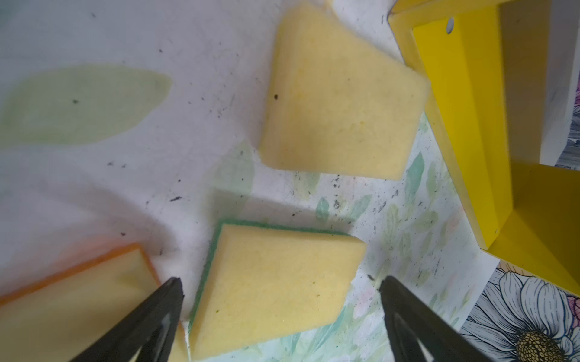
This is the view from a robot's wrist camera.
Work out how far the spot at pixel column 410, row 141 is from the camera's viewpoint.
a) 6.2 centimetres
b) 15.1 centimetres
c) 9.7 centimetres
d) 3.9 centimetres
b) 15.1 centimetres
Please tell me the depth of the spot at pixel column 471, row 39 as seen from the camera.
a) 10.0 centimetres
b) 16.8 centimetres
b) 16.8 centimetres
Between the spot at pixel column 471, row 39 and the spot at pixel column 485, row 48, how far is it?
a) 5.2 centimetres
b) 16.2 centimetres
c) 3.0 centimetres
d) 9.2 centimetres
c) 3.0 centimetres
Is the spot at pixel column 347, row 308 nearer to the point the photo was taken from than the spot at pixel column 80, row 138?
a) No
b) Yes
a) No
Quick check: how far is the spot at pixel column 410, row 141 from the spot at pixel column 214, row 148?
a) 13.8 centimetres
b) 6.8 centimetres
a) 13.8 centimetres
